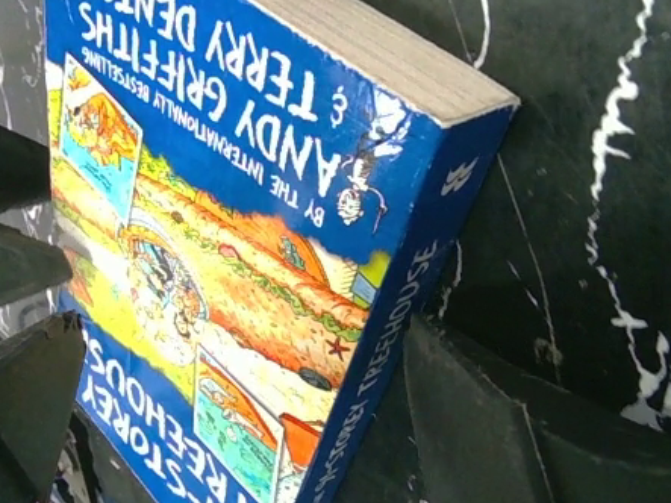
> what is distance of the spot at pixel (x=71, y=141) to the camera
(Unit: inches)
approximately 7.7 in
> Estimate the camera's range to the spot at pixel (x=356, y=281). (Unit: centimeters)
approximately 13.1 cm
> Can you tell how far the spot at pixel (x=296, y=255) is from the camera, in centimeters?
approximately 14.1 cm
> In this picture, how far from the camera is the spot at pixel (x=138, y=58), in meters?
approximately 0.156 m
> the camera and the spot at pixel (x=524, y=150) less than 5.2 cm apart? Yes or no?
no
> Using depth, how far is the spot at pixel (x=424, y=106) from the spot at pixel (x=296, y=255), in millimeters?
approximately 46 mm
